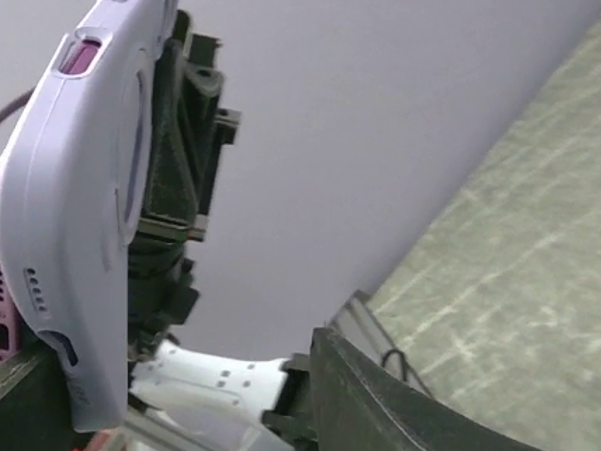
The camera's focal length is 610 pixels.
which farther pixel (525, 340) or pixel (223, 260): Pixel (223, 260)
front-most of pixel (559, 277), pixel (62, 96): Pixel (62, 96)
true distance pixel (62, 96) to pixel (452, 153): 69.0 centimetres
